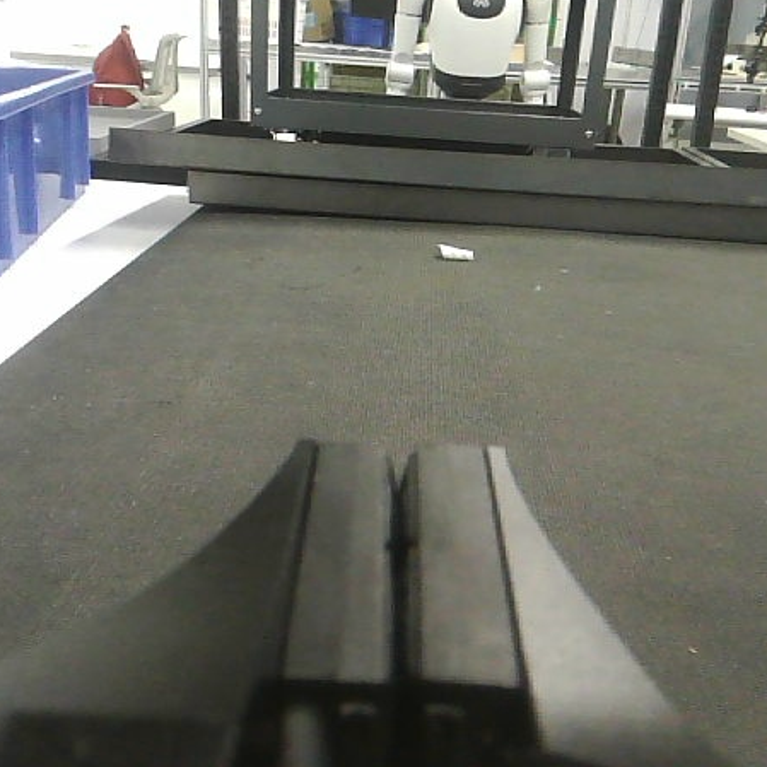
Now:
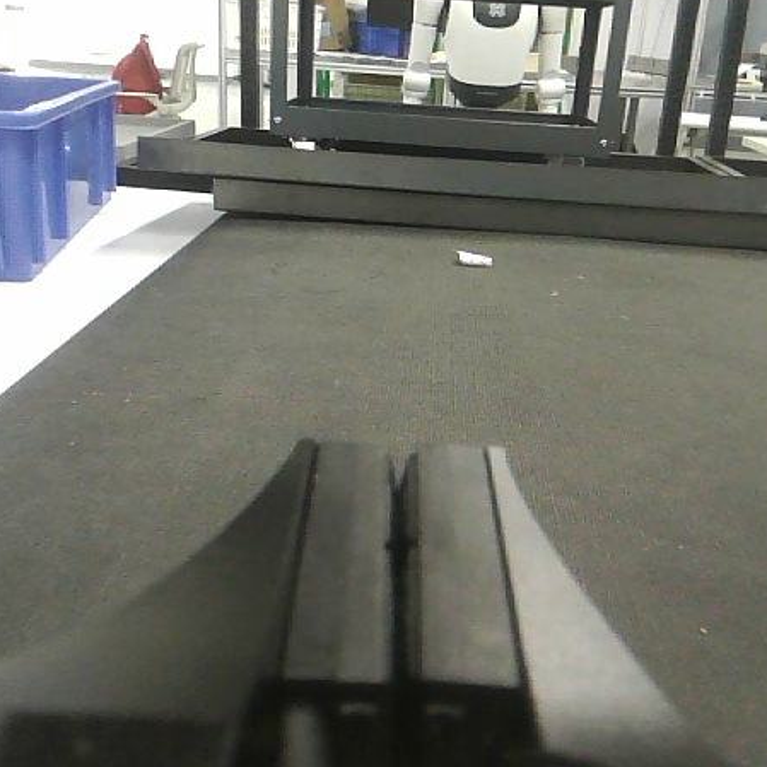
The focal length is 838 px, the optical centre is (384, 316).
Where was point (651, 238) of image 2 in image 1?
[637, 231]
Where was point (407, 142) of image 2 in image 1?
[390, 134]
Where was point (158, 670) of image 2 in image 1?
on the gripper
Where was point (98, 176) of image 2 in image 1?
[70, 169]
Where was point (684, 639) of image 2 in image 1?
[671, 660]
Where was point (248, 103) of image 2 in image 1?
[229, 94]
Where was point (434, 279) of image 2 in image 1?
[415, 274]
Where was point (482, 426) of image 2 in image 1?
[462, 429]
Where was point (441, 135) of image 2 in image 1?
[425, 127]
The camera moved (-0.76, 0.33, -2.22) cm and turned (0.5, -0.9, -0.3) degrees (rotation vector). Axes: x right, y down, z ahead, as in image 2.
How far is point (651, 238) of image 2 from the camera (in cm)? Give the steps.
Same point in image 1: (637, 231)
Lens distortion: small
Without the rotation = (637, 231) rotated by (-0.5, 0.9, 0.3) degrees = (652, 239)
Shift in x = 652 − 651 = 1 px, too small to triangulate
Depth ≈ 96.2 cm
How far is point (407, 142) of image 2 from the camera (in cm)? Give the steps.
Same point in image 1: (390, 134)
Lens distortion: small
Without the rotation = (390, 134) rotated by (-0.5, 0.9, 0.3) degrees = (404, 142)
Shift in x = 404 − 407 = -3 px, too small to triangulate
Depth ≈ 158.2 cm
